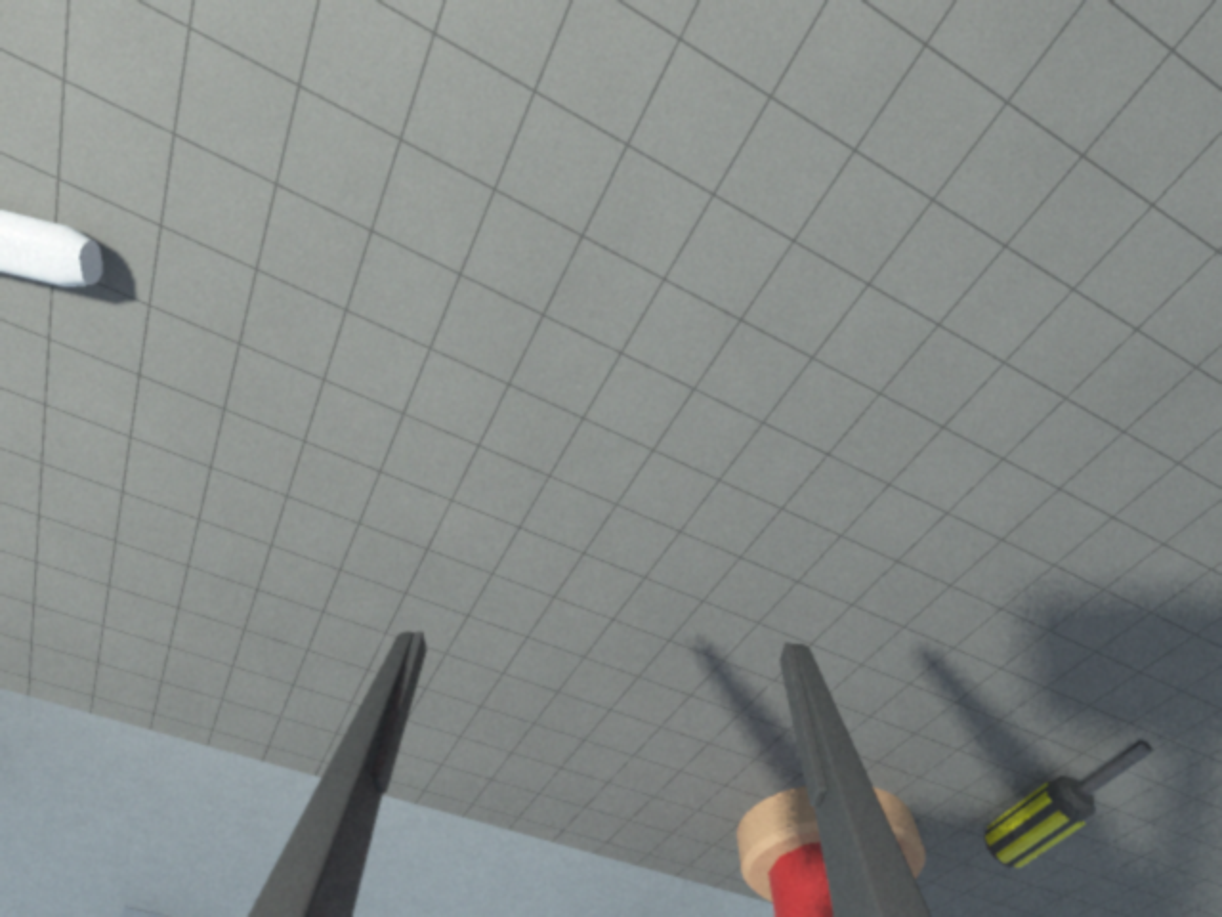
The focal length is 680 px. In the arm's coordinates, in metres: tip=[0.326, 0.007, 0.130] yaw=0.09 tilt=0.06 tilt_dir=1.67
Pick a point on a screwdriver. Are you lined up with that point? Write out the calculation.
Screwdriver: at (1053, 810)
Where the gripper would land: (611, 410)
Error right in the picture ≈ 0.209 m
Error up in the picture ≈ -0.198 m
Picture right, in the arm's axes = (cos(yaw), sin(yaw)) = (cos(0.09), sin(0.09)) = (0.996, 0.090)
Picture up, in the arm's axes = (-sin(yaw), cos(yaw)) = (-0.090, 0.996)
Move = error right × picture right + error up × picture up = 0.209 × (0.996, 0.090) + (-0.198) × (-0.090, 0.996) = (0.226, -0.178) m
Goal = tip + move = (0.326, 0.007) + (0.226, -0.178) = (0.552, -0.171) m
Distance to move = √(0.226² + (-0.178)²) = 0.288 m
Lined up (within 0.02 m)? 0.288 ≥ 0.02, so no
